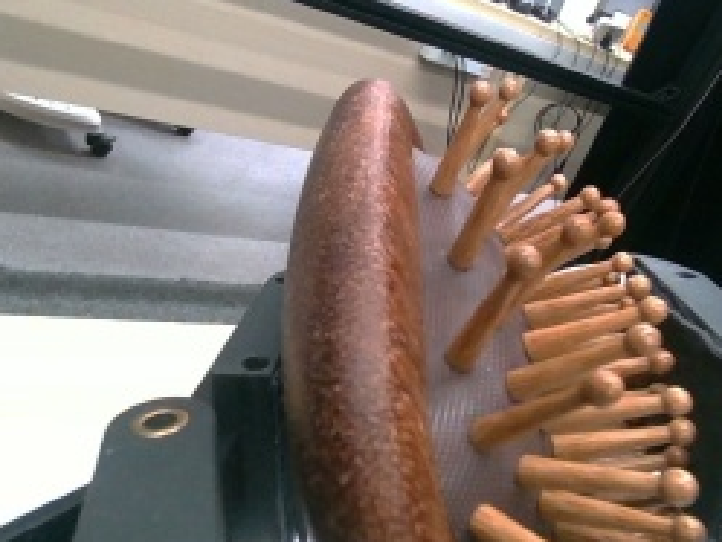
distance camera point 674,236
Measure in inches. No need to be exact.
I'd say 53 inches.
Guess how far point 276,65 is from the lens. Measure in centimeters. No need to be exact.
Looks like 126 centimeters.
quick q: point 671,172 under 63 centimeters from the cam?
No
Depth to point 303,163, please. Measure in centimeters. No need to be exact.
About 213 centimeters from the camera.
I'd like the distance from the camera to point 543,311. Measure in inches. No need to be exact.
Close to 4 inches.
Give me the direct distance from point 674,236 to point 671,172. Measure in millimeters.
I get 169 millimeters.
